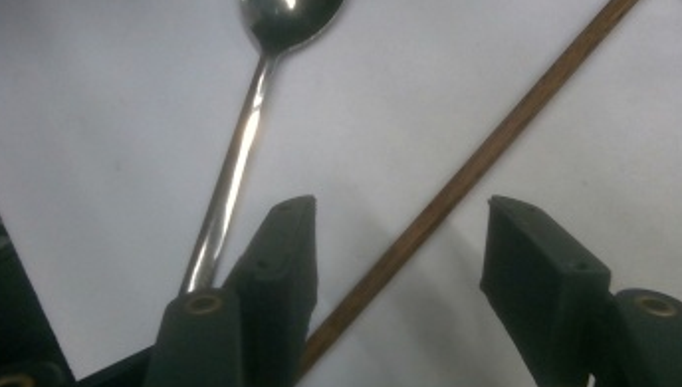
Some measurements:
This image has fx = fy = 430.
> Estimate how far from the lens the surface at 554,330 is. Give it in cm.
About 6.6 centimeters
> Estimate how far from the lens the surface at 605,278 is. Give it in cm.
About 6.3 centimeters
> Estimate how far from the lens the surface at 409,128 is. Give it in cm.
About 13.0 centimeters
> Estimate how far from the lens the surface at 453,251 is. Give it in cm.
About 11.7 centimeters
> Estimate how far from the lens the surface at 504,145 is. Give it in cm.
About 12.5 centimeters
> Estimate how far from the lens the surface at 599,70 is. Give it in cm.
About 13.3 centimeters
